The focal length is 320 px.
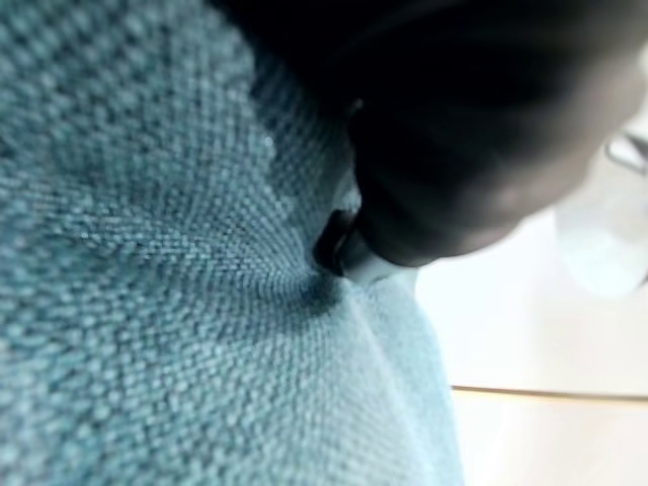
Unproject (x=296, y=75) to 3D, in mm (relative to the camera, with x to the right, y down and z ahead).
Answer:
(-7, -36, 62)

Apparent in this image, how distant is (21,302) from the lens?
4.7 cm

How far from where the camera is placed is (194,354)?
6.1 centimetres

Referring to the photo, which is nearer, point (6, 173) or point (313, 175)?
point (6, 173)

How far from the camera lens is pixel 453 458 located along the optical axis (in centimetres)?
12.6

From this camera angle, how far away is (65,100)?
0.048 meters

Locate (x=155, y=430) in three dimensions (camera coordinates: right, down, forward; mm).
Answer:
(-28, 27, 51)

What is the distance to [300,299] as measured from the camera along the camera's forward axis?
8.4cm

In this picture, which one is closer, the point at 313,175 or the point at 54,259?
the point at 54,259

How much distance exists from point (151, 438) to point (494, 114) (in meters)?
0.073

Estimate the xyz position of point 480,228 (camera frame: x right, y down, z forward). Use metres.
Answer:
(0.030, -0.007, 0.063)

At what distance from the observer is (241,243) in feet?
0.236

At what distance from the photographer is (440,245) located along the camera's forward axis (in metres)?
0.070

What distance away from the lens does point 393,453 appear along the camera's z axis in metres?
0.087

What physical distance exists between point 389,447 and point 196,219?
7.6cm

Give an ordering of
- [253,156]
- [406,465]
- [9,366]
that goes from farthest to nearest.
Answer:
[406,465] → [253,156] → [9,366]

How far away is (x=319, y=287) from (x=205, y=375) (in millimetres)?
38

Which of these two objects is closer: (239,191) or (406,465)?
(239,191)

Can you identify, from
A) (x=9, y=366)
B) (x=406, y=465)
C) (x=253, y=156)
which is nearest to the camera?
(x=9, y=366)

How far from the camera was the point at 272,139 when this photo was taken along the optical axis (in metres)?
0.064

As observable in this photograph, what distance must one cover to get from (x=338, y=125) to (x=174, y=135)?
0.118 feet

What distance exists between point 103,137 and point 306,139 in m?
0.037

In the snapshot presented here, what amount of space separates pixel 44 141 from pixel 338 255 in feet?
0.227
